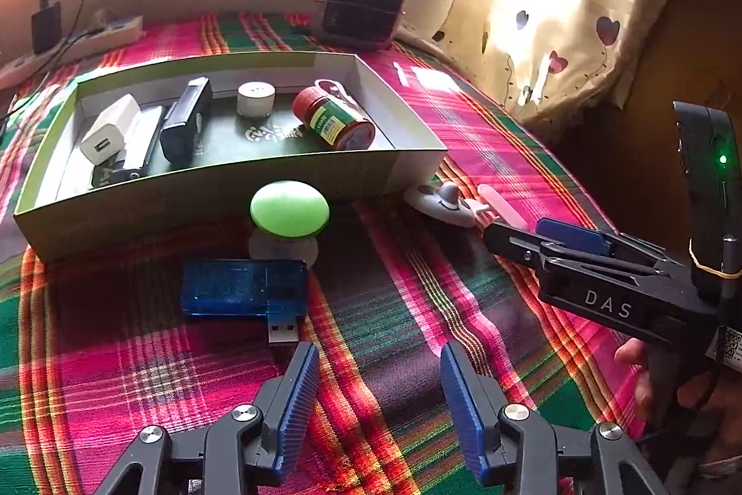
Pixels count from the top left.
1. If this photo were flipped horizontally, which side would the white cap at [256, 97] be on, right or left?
Right.
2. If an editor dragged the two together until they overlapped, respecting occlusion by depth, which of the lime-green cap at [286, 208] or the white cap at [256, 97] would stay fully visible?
The lime-green cap.
